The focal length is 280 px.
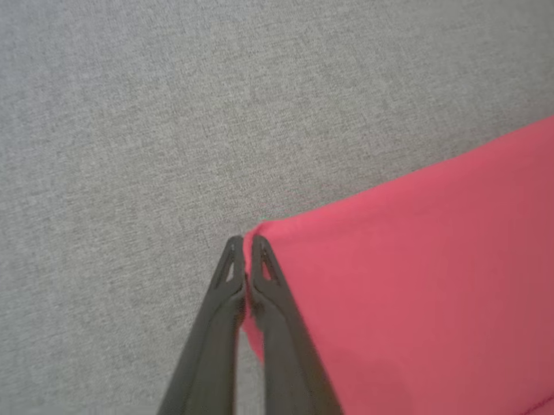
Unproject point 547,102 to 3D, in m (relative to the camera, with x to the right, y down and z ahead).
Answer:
(0.160, -0.062, 0.176)

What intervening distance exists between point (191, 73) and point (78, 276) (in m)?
0.11

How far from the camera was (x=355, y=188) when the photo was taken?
0.14m

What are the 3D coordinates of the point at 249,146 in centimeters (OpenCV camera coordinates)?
(-1.4, -3.0, 13.8)

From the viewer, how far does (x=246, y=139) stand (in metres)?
0.14

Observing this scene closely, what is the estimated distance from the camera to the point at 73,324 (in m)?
0.11

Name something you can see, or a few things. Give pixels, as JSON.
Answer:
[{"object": "cloth", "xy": [427, 259]}]

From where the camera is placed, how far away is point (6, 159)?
0.12 meters

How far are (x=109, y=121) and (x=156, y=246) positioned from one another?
6.5 centimetres

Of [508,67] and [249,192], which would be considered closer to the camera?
[249,192]

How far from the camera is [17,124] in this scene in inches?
4.80

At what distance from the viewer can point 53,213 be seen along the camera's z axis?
0.12m

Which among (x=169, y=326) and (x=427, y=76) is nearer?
(x=169, y=326)

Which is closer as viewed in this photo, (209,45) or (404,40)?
(209,45)

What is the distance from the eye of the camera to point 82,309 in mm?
113

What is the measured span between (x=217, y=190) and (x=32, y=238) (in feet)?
0.29

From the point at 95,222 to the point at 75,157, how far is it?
0.03 metres

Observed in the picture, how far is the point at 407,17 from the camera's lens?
0.556 ft
